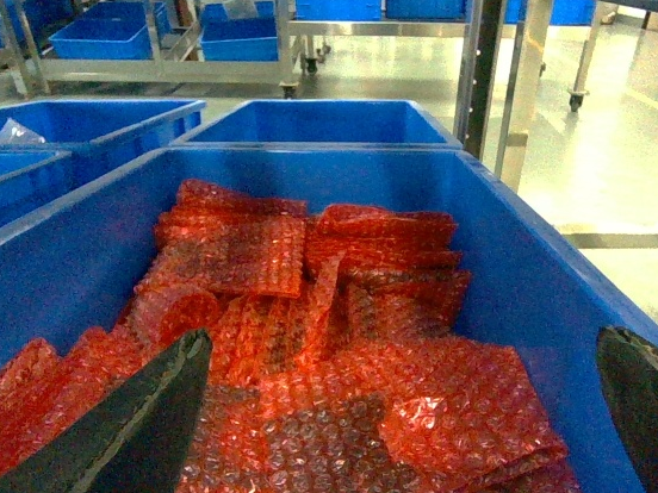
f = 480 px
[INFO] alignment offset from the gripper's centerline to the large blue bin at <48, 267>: left: 0.22 m, then down: 0.10 m
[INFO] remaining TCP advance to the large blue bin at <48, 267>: 0.18 m
